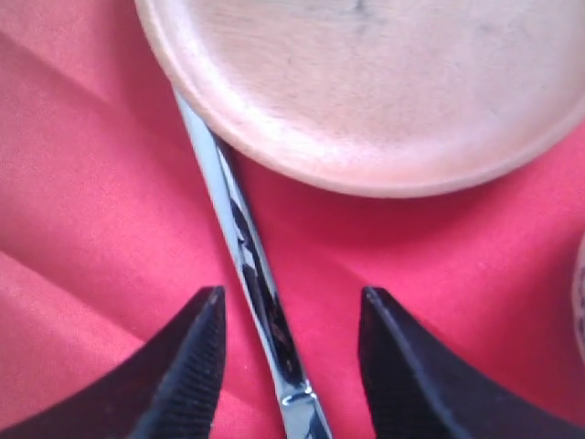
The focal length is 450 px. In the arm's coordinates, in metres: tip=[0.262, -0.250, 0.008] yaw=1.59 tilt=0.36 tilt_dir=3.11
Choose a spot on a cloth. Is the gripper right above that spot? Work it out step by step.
Cloth: pixel (111, 237)
Spot straight below the gripper: (294, 301)
Error right in the image ~ -0.057 m
Error up in the image ~ 0.020 m
Image right, in the arm's axes = (cos(yaw), sin(yaw)) = (cos(1.59), sin(1.59)) = (-0.019, 1.000)
Image up, in the arm's axes = (-sin(yaw), cos(yaw)) = (-1.000, -0.019)
Move = error right * image right + error up * image up = -0.057 * (-0.019, 1.000) + 0.020 * (-1.000, -0.019) = (-0.019, -0.057) m
Target = tip + move = (0.262, -0.250) + (-0.019, -0.057) = (0.243, -0.307) m
Length of the move = sqrt((-0.019)**2 + (-0.057)**2) = 0.060 m
Lined up (within 0.02 m)? 0.060 >= 0.02, so no
